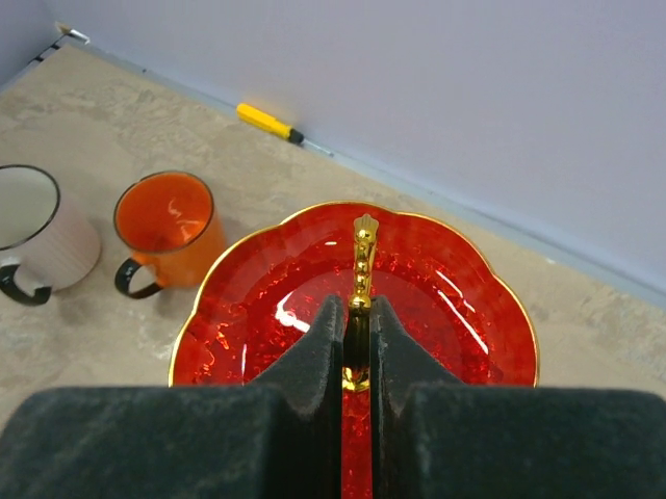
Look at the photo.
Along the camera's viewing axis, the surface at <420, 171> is 54.5 cm out.
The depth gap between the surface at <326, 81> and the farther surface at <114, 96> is 8.8 cm.
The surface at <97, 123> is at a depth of 57.4 cm.
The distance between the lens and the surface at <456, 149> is 49.6 cm.
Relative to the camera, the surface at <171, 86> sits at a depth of 60.8 cm.
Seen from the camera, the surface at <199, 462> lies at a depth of 3.6 cm.
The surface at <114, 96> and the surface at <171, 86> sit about 7.0 cm from each other.
